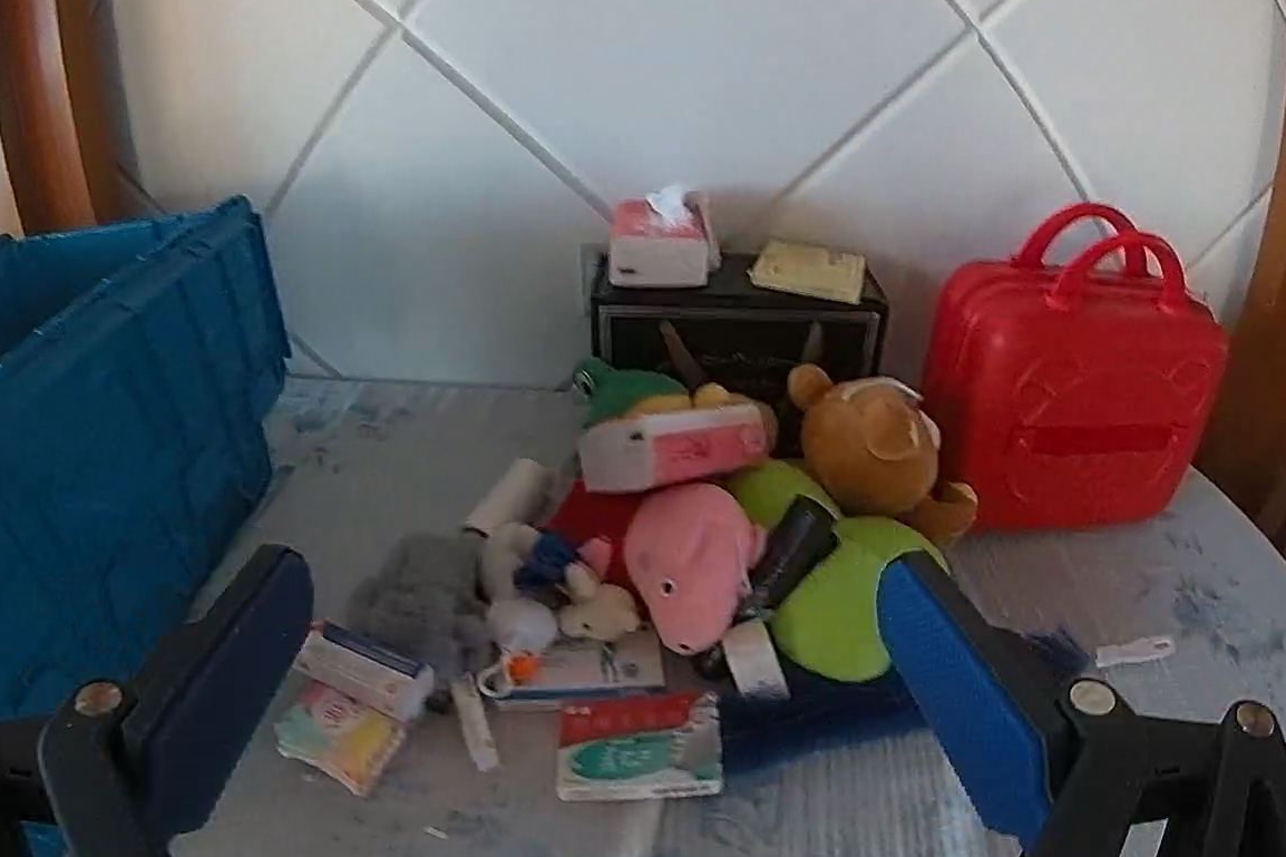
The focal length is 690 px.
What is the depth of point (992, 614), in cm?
46.2
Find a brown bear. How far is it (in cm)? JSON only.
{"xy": [876, 449], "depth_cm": 43.8}
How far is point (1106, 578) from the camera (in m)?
0.467
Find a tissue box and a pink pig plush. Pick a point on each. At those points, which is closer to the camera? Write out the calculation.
Tissue box: at (661, 243), depth ~ 58.7 cm
Pink pig plush: at (692, 549), depth ~ 42.6 cm
Comparison: 42.6 < 58.7
Closer: pink pig plush
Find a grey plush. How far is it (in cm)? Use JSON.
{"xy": [419, 588], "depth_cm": 44.9}
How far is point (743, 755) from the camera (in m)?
0.387
